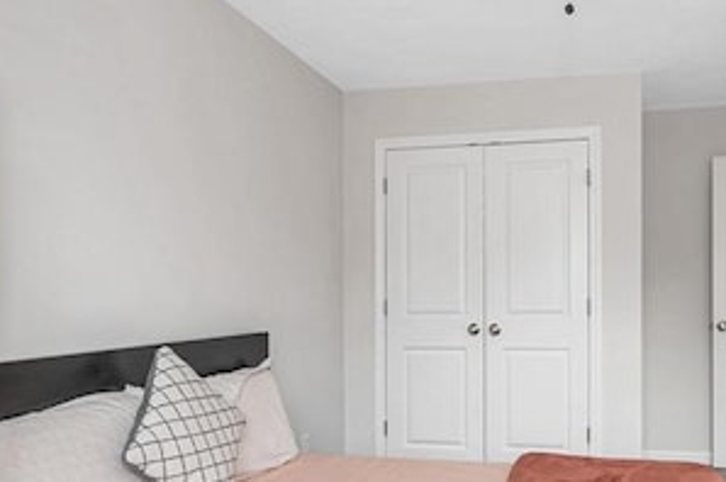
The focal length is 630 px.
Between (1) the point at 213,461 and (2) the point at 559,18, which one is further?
(2) the point at 559,18

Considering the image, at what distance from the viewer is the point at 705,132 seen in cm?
413

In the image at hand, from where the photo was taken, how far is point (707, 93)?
12.6 ft

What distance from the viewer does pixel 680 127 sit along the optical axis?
4.20 meters

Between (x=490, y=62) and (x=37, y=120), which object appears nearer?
(x=37, y=120)

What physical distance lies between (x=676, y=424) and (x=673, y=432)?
0.06 m

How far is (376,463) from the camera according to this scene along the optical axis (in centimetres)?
246

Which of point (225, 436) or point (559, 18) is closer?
point (225, 436)

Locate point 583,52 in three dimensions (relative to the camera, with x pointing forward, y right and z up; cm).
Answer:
(329, 119, 100)

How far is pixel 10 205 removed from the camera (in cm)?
202

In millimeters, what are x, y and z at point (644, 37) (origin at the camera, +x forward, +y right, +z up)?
(3046, 1420, 1013)

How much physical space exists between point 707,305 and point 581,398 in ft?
4.38

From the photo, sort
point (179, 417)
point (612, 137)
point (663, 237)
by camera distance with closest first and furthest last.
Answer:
point (179, 417)
point (612, 137)
point (663, 237)

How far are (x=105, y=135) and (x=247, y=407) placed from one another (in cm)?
107

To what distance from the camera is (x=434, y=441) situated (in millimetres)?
3800

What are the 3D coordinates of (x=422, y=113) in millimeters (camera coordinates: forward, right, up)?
(3978, 409, 772)

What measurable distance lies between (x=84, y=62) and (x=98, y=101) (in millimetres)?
121

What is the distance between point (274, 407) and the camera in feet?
8.53

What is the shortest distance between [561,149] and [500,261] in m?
0.75

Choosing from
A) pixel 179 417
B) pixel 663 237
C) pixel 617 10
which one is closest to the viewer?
pixel 179 417

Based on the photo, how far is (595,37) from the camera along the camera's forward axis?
10.2 ft

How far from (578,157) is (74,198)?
8.45 feet

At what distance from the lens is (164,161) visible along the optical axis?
259 centimetres
